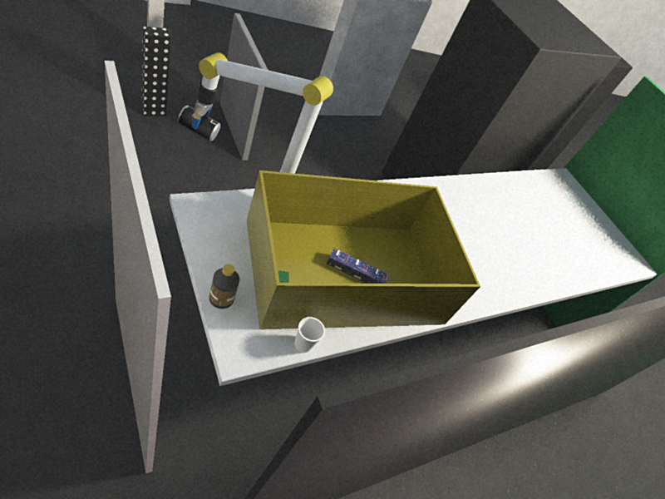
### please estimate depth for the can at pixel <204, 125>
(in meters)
1.6 m

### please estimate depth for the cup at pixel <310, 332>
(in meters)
1.4 m

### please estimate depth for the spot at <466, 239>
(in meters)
1.9 m

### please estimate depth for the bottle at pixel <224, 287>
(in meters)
1.3 m

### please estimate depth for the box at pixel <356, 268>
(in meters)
1.6 m

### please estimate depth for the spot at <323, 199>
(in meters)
1.6 m

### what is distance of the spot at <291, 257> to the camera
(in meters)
1.5 m

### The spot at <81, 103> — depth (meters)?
2.5 m

